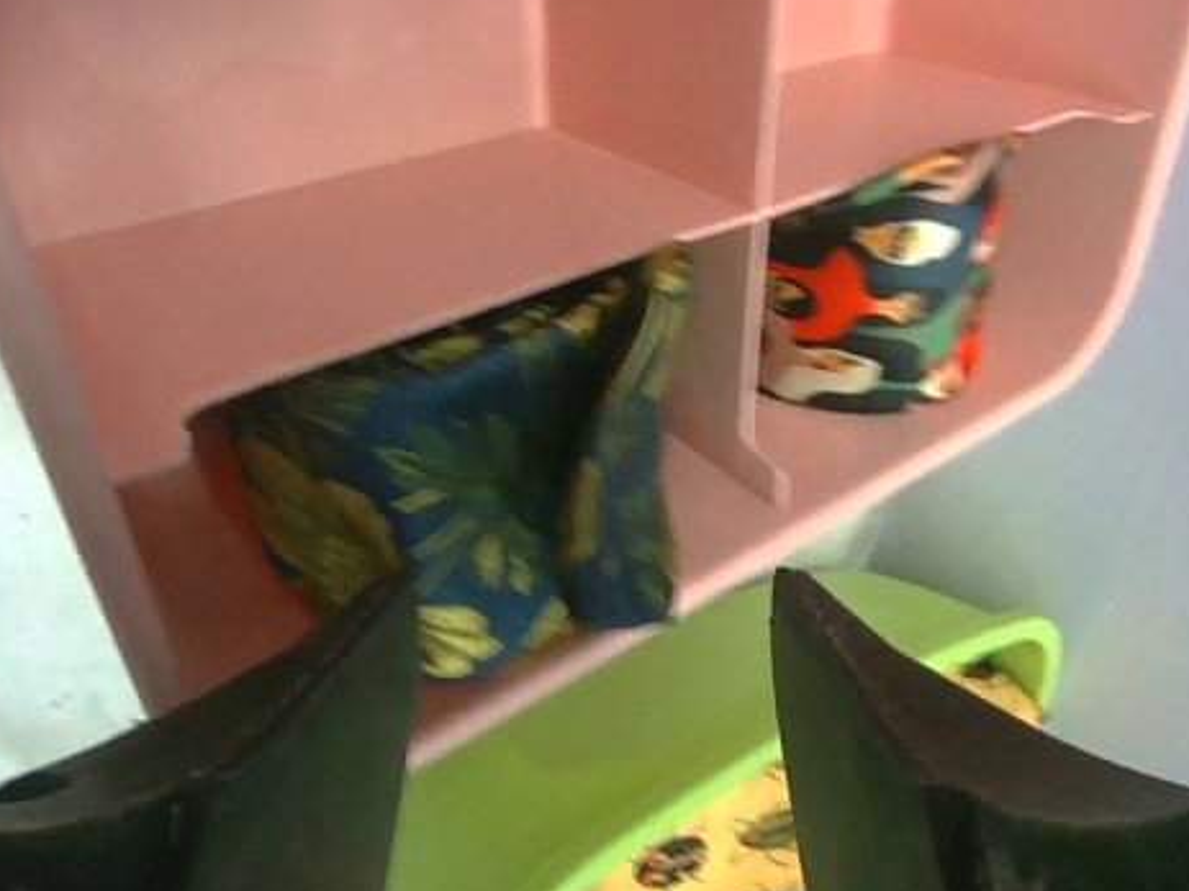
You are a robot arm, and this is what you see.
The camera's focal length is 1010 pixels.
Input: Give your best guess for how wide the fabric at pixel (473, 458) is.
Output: 6.3 centimetres.
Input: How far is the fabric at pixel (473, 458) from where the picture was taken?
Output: 14.2 centimetres.
